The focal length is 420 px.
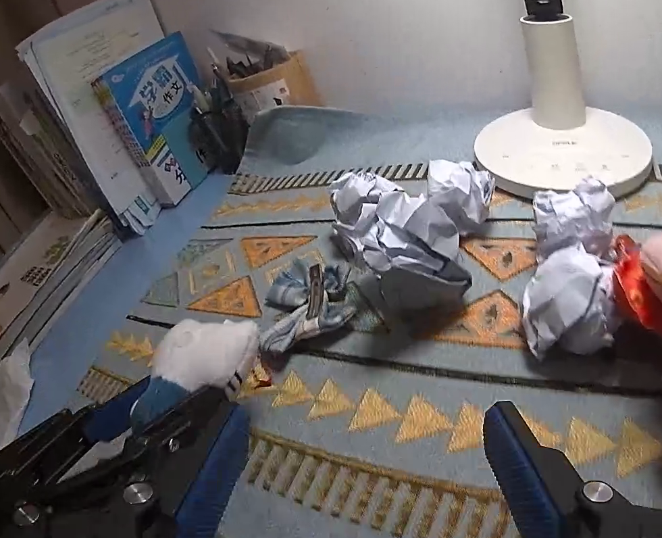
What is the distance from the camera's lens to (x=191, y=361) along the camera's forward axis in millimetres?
197

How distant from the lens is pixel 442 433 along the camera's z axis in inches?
6.96

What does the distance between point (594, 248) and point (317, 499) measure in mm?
188

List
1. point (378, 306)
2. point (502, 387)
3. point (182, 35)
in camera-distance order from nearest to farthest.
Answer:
point (502, 387), point (378, 306), point (182, 35)

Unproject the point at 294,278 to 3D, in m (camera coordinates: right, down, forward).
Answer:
(-0.026, 0.006, 0.293)

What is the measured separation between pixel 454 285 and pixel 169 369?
0.500ft

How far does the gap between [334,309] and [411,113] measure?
28.6cm

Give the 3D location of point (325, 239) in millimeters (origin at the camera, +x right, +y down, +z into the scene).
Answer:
(-4, -23, 329)

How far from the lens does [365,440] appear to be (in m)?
0.189

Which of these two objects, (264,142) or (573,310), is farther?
(264,142)

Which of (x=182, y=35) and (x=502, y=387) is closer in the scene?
(x=502, y=387)

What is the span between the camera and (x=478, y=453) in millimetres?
163

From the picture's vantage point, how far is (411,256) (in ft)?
0.677

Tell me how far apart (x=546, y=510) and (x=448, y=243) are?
0.168 metres

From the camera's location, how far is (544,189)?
0.257 metres

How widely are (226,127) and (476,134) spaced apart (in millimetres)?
301

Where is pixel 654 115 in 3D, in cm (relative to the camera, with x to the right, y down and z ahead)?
(30.8, -15.8, 29.4)

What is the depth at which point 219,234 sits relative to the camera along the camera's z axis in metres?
0.408

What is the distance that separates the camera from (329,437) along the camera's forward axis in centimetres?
19.8

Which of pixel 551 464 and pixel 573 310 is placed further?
pixel 573 310

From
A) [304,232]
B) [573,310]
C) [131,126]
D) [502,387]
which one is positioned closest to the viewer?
[573,310]

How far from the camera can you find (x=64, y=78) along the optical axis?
378 mm

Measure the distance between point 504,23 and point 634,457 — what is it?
14.78 inches
